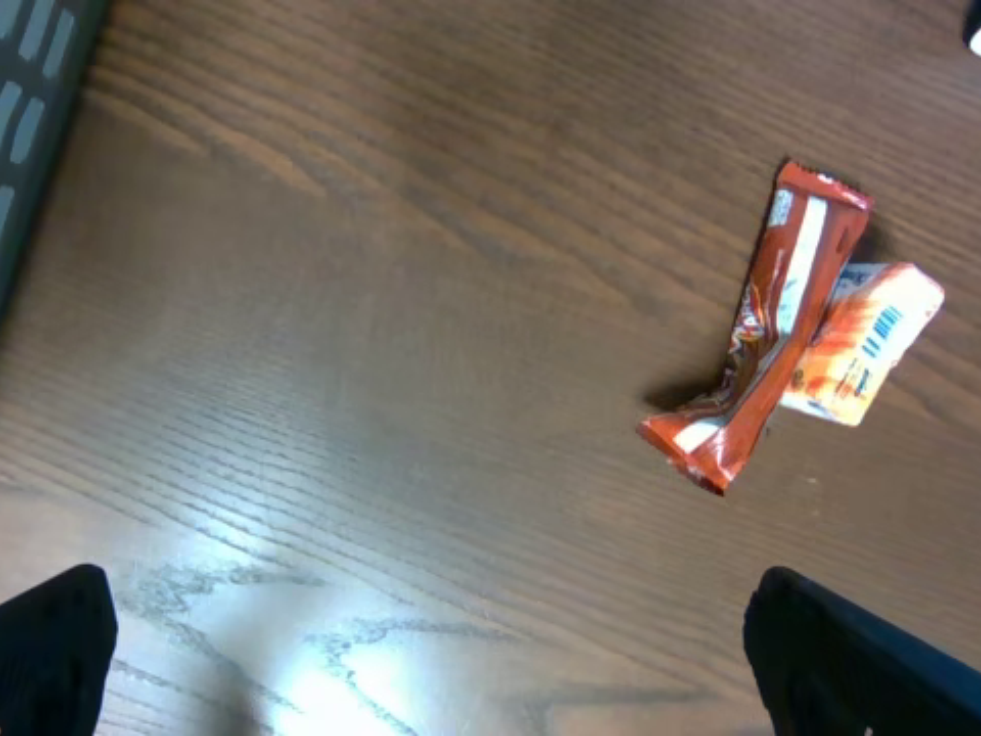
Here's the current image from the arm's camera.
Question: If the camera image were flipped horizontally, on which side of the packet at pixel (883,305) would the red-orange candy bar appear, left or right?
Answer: right

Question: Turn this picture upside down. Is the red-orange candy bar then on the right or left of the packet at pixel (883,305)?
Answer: right

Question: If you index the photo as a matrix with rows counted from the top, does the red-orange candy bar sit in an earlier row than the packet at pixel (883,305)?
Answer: no

